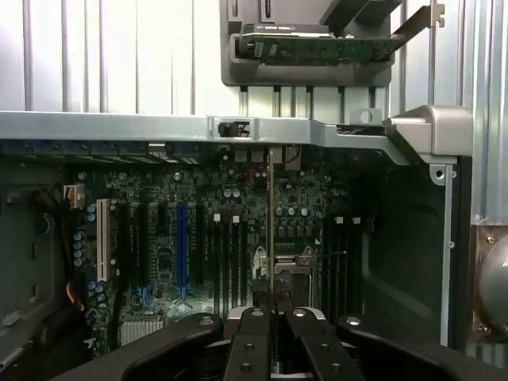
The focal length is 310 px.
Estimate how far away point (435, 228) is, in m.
0.245
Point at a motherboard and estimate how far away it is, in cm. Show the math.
Position in the image: (170, 245)
Endpoints: (73, 262), (345, 230)
Size in the image = sqrt((345 - 73)^2 + (262 - 230)^2) = 274 px
Physical size: about 30.2 cm
Distance from the camera = focal length * physical size / size in the image = 310 * 30.2 / 274 = 34.2 cm
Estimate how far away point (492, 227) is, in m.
0.404
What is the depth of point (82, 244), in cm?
33.4
